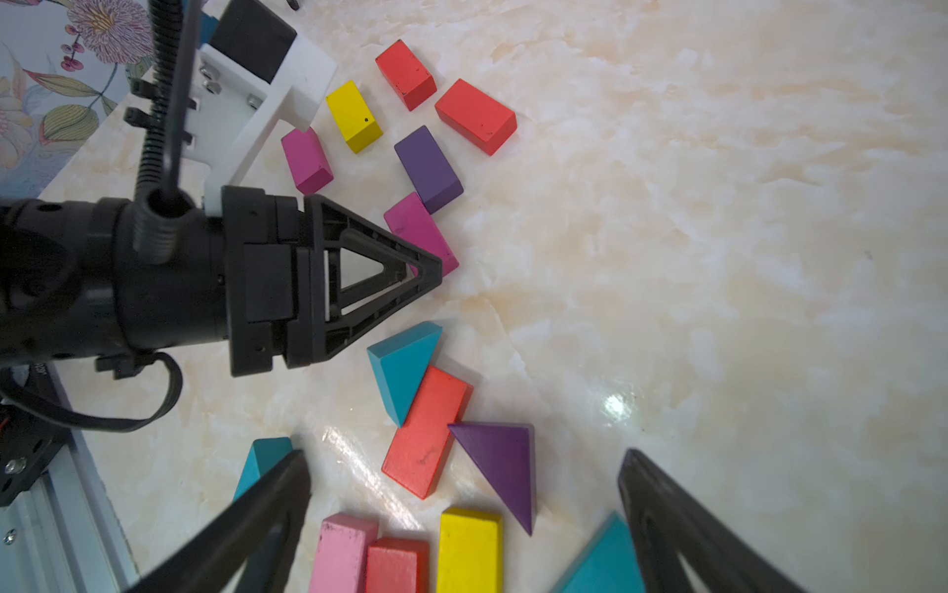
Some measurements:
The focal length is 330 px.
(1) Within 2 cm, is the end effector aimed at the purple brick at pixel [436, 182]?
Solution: No.
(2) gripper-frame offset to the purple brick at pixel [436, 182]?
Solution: Left by 2.1 cm, up by 4.4 cm, forward by 17.7 cm.
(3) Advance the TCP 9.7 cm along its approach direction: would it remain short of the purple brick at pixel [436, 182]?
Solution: Yes.
